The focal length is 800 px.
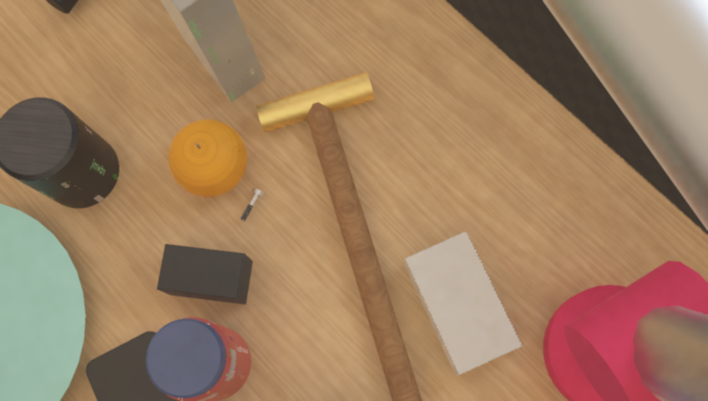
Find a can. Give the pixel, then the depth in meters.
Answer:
[57, 153], 0.662 meters

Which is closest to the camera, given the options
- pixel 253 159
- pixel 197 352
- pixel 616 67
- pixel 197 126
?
pixel 616 67

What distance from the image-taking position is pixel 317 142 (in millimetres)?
745

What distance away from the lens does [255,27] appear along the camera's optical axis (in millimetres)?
800

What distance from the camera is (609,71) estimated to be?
360 millimetres

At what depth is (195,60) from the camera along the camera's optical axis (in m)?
0.795

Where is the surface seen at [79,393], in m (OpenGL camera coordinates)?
(-0.249, -0.175, -0.723)

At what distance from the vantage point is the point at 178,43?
800mm

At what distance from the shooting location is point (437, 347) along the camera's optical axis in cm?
71.6

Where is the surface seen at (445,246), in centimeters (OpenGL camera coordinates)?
(8.0, -4.1, -70.1)

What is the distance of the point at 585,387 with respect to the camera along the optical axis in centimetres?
66.8

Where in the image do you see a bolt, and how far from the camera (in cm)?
(251, 203), 74.8 cm

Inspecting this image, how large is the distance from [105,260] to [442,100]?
1.167 feet

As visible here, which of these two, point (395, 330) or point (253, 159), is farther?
point (253, 159)

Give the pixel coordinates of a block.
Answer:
(462, 303)

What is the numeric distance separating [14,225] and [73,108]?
0.129m

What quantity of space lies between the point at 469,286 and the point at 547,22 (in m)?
0.612

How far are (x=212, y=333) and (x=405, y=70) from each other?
0.325m

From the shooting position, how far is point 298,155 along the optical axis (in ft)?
2.512

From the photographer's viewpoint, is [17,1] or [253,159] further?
[17,1]
